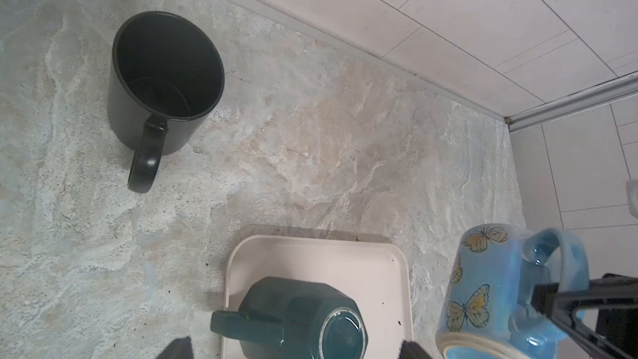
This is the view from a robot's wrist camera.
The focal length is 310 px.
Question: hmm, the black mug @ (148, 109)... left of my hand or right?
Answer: It's left for the black mug @ (148, 109).

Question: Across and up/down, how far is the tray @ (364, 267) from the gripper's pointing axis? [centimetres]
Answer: It's 9.6cm to the right and 20.2cm down in the gripper's frame.

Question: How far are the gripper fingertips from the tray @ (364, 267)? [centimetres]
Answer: About 34.0cm straight-line.

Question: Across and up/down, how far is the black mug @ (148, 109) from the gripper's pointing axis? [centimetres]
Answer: Shift 10.0cm to the left and 2.9cm up.

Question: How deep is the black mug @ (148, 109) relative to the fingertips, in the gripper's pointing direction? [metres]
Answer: 0.153m more.

